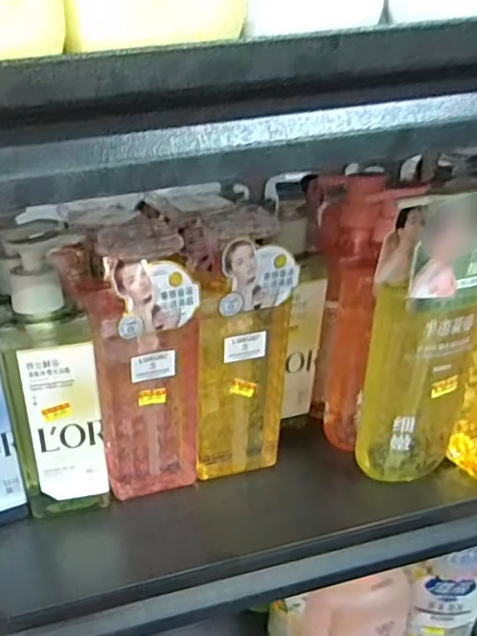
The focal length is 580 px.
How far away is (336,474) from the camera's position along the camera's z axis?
0.527 metres

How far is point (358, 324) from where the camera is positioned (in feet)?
1.660

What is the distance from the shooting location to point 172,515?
464 millimetres

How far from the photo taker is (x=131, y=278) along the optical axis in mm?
403

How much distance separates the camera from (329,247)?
57.1 cm

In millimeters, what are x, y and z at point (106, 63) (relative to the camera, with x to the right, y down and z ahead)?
(-57, -99, 268)

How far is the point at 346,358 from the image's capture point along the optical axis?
0.524m

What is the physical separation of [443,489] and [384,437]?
3.20 inches

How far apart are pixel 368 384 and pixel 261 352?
0.090 meters

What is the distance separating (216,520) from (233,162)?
0.290 metres

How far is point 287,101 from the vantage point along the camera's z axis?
0.313 meters

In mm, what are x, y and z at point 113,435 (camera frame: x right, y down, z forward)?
(-99, 94, 446)

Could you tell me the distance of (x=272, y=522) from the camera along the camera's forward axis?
48.0cm

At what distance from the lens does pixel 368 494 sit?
1.690 ft

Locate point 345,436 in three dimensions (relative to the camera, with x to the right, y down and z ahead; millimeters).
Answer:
(94, 114, 548)

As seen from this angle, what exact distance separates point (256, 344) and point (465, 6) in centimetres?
21.8
